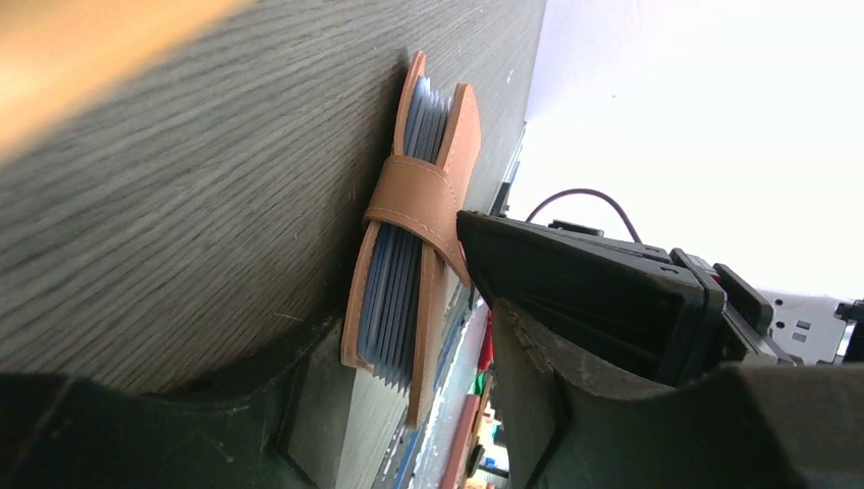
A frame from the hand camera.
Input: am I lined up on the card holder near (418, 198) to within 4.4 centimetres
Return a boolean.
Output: True
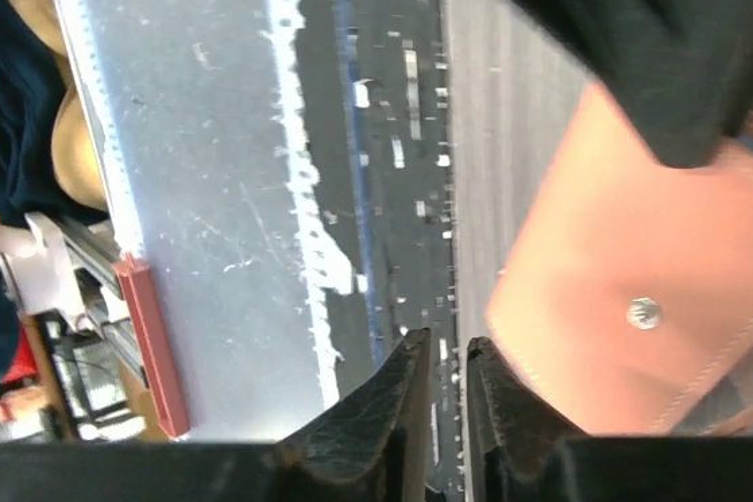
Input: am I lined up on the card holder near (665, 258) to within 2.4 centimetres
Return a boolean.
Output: False
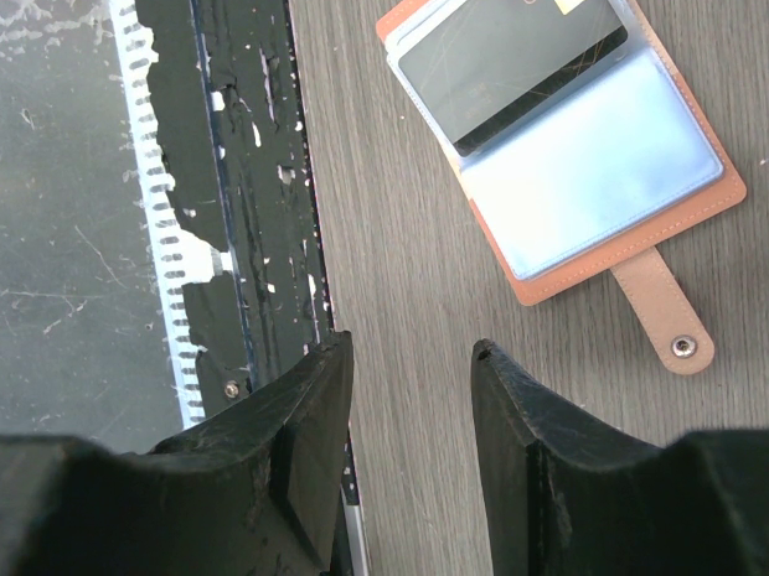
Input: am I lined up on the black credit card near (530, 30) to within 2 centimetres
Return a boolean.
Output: False
